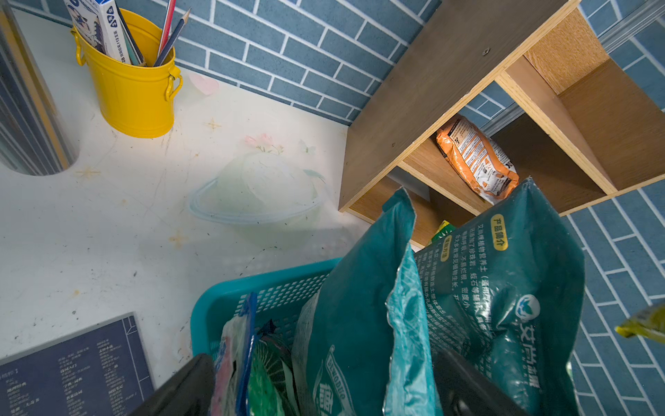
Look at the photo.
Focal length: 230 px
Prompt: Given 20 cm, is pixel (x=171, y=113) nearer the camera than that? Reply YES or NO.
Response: NO.

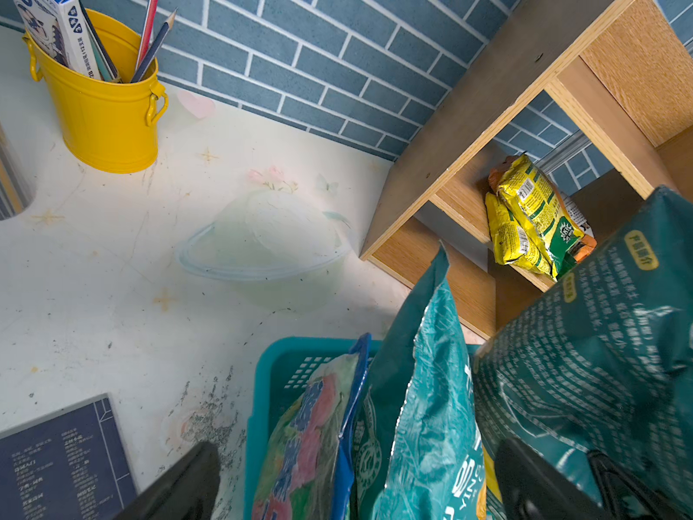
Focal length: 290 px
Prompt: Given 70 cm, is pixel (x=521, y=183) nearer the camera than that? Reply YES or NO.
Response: YES.

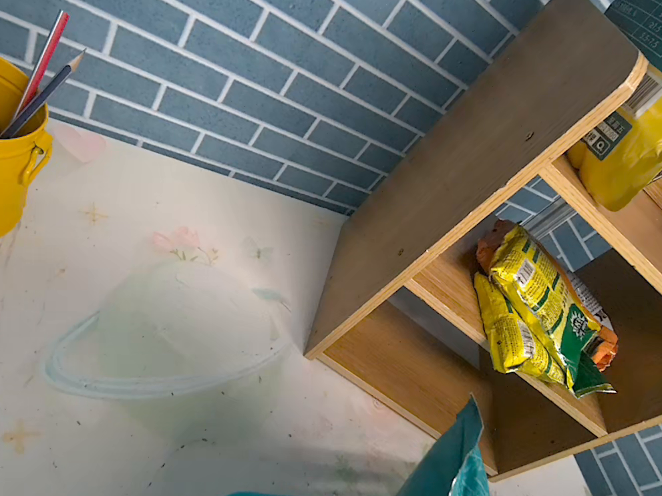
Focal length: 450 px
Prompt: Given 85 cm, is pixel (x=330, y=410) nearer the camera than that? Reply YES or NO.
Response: YES.

